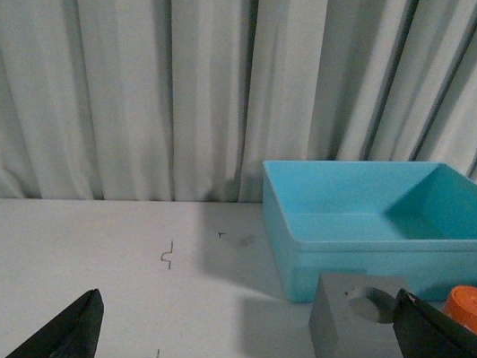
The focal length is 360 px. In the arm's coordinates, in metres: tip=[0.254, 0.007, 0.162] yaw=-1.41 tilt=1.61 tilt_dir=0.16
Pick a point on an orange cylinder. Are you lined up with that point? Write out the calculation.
Orange cylinder: pixel (470, 306)
Spot straight below the gripper: below the picture
Error right in the picture ≈ 0.255 m
Error up in the picture ≈ 0.187 m
Picture right, in the arm's axes = (cos(yaw), sin(yaw)) = (cos(-1.41), sin(-1.41)) = (0.160, -0.987)
Picture up, in the arm's axes = (-sin(yaw), cos(yaw)) = (0.987, 0.160)
Move = error right × picture right + error up × picture up = 0.255 × (0.160, -0.987) + 0.187 × (0.987, 0.160) = (0.225, -0.222) m
Target = tip + move = (0.254, 0.007) + (0.225, -0.222) = (0.479, -0.215) m
Distance to move = √(0.225² + (-0.222)²) = 0.316 m
Lined up (within 0.02 m)? 0.316 ≥ 0.02, so no
